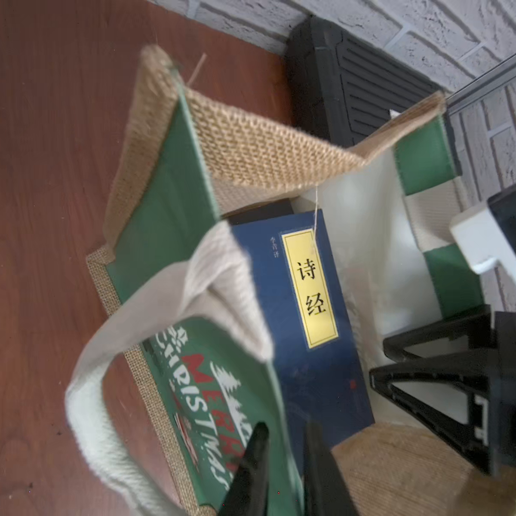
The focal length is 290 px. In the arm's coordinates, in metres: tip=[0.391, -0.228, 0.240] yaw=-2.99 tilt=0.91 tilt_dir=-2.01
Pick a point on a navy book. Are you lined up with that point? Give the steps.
Navy book: pixel (316, 362)
Where the gripper would land, going straight down: (228, 402)
Offset right in the picture ≈ 0.112 m
Offset up in the picture ≈ 0.008 m
Picture right, in the arm's axes = (cos(yaw), sin(yaw)) = (cos(-2.99), sin(-2.99)) = (-0.989, -0.151)
Picture up, in the arm's axes = (-sin(yaw), cos(yaw)) = (0.151, -0.989)
Move = offset right * picture right + offset up * picture up = 0.112 * (-0.989, -0.151) + 0.008 * (0.151, -0.989) = (-0.110, -0.025) m
New position = tip + move = (0.391, -0.228) + (-0.110, -0.025) = (0.281, -0.253) m
Length of the move = sqrt((-0.110)^2 + (-0.025)^2) = 0.113 m
Lined up (within 0.02 m)? 0.113 >= 0.02, so no
